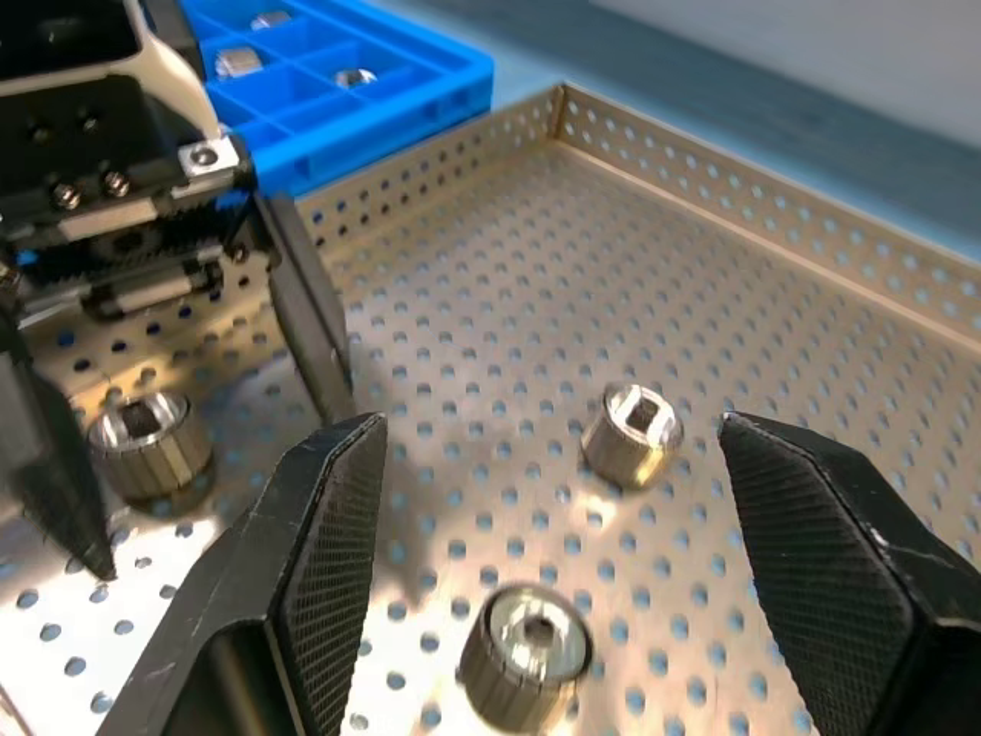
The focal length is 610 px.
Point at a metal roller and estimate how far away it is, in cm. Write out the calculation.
Pixel: (526, 658)
Edges: (471, 634), (576, 684)
Size in pixels = sqrt((576 - 471)**2 + (684 - 634)**2) = 116 px
Physical size ~ 3.4 cm
Depth = focal length * physical size / size in pixels = 610 * 3.4 / 116 = 17.9 cm
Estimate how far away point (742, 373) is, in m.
0.29
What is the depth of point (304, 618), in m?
0.06
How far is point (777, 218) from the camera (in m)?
0.36
